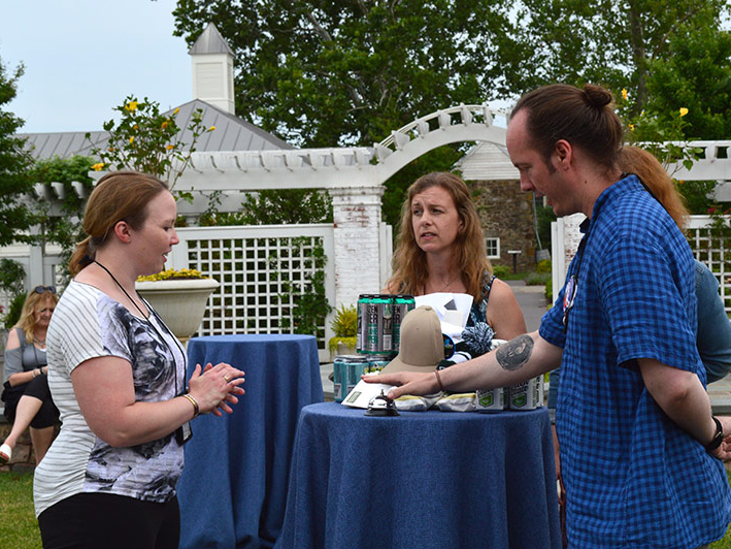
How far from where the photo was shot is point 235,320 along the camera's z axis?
479 inches

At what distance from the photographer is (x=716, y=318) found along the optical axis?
8.63ft

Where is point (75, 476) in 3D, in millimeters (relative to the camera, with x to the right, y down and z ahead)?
(-726, 505, 2231)

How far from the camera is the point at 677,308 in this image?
1695mm

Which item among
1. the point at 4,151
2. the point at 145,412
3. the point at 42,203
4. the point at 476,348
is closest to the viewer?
the point at 145,412

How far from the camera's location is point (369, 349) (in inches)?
111

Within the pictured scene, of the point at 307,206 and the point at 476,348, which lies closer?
the point at 476,348

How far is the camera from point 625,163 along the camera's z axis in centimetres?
199

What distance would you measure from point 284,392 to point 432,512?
8.46 ft

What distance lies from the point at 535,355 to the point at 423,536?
0.60 metres

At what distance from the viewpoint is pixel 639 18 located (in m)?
29.2

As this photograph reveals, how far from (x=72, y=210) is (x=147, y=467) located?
1430cm

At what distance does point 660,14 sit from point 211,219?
18.2 meters

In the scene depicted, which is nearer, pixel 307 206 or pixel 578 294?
pixel 578 294

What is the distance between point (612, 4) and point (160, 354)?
30076 mm

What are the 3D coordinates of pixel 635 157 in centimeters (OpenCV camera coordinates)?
(66, -28, 214)

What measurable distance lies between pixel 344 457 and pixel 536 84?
29.8 m

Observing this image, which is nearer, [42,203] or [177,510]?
[177,510]

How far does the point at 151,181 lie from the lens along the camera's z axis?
8.11 ft

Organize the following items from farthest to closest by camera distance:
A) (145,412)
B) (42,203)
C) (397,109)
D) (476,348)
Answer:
(397,109) → (42,203) → (476,348) → (145,412)

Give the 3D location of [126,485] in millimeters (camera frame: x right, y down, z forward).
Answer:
(-608, 536, 2261)

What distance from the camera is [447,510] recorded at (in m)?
2.45

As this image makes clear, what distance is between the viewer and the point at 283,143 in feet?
75.1
